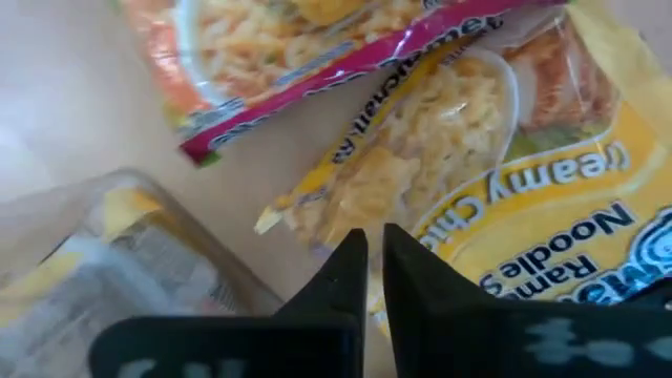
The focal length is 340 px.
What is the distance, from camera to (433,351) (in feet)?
0.20

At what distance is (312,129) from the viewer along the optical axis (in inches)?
5.23

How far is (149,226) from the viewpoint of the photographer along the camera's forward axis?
16.0 cm

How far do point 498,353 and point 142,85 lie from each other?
0.16 m

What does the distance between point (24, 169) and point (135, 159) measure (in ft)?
0.23

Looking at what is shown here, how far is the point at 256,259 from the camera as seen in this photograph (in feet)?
0.52

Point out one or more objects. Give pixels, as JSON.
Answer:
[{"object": "yellow creamy-chicken packet", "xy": [504, 200]}]

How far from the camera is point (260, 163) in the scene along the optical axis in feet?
0.47

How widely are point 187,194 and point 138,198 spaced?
1.08 inches

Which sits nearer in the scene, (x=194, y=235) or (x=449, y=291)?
(x=449, y=291)

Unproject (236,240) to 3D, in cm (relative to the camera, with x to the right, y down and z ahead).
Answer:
(-4.6, 2.4, 15.7)

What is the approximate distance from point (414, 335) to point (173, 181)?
5.04 inches

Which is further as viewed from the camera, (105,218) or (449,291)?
(105,218)

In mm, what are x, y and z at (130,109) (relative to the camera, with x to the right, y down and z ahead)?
(-90, -35, 149)

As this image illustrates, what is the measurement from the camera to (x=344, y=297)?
0.06 metres

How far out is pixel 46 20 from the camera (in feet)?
0.48

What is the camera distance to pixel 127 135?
153 mm

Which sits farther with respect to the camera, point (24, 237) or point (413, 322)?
point (24, 237)
